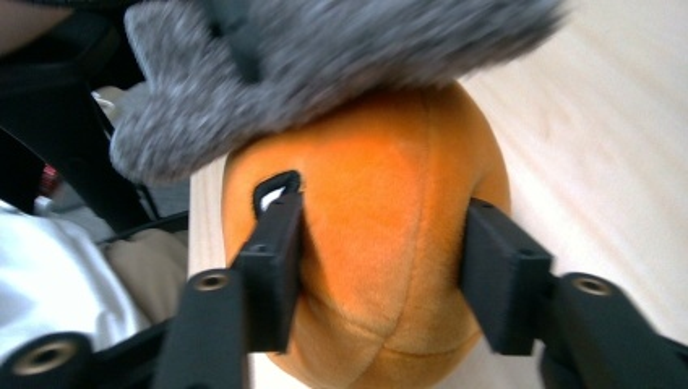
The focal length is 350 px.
[INFO] camera-to-orange plush ball at (382,268) distance (centimetres): 9.5
[INFO] camera range to the surface at (406,196) (centimetres): 9.5
[INFO] the surface at (656,78) depth estimate (centimetres): 23.9
[INFO] the surface at (359,367) distance from viewpoint (centimetres): 10.0
[INFO] est. distance the orange plush ball at (382,268) to the surface at (302,195) (centimetres): 2.9
[INFO] the surface at (539,179) depth (from camera) (centimetres): 20.7
[INFO] direct distance the surface at (359,367)–the surface at (656,78) (centimetres): 28.1
